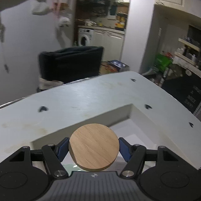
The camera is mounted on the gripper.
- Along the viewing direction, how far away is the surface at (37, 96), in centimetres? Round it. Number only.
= 36
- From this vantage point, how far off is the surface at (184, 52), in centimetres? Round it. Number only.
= 110
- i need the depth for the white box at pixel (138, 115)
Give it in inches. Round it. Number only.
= 12
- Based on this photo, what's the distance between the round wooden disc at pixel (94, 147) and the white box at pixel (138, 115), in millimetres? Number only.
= 205
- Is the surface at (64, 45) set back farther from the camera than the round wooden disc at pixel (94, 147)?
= yes
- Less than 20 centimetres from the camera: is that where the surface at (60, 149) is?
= yes
